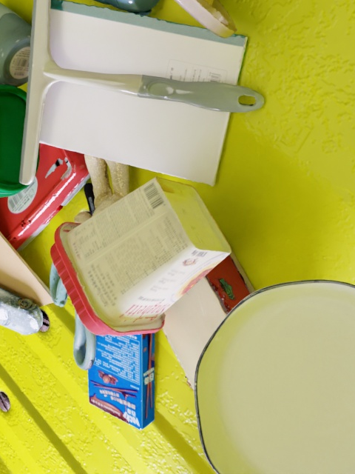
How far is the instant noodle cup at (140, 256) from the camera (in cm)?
61.2
